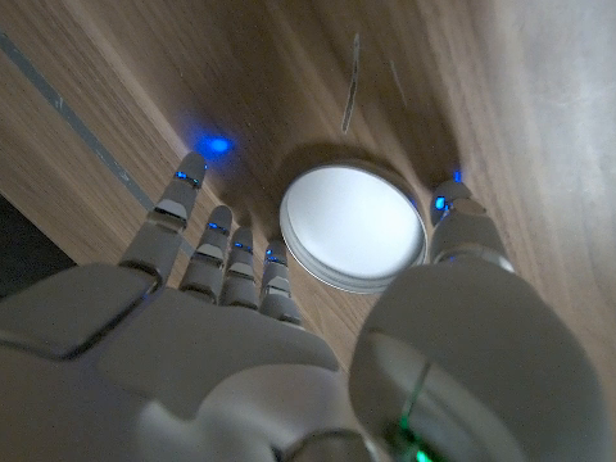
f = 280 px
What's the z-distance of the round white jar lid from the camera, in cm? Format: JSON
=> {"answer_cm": 15.9}
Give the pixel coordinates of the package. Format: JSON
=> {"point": null}
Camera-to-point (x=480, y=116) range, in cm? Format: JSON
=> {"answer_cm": 11.2}
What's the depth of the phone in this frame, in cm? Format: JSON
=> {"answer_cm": null}
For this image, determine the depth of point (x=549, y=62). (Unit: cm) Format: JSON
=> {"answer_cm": 9.6}
